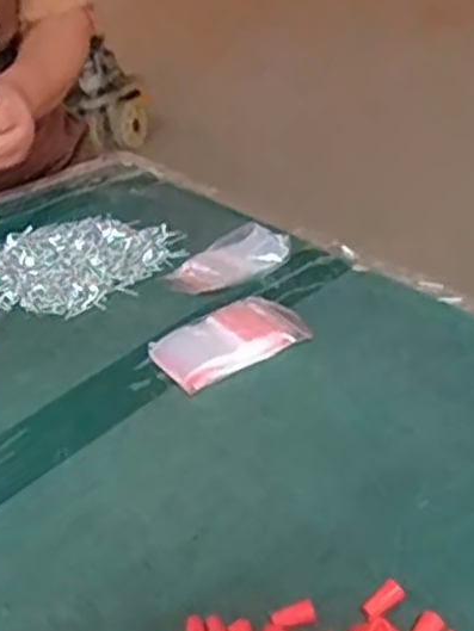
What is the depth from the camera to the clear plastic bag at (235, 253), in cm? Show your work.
Edge pixels: (179, 291), (282, 234)
Physical span parallel to the image plane ≈ 10.5 cm
Apparent span = √((282 − 179)² + (291 − 234)²) = 118 px
Focal length ≈ 850 px
Depth = focal length × physical span ÷ apparent span = 850 × 10.5 ÷ 118 = 75.6 cm
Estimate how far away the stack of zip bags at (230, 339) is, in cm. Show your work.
Edge pixels: (165, 373), (295, 312)
Physical span parallel to the image plane ≈ 11.2 cm
Apparent span = √((295 − 165)² + (373 − 312)²) = 144 px
Depth = focal length × physical span ÷ apparent span = 850 × 11.2 ÷ 144 = 66.1 cm
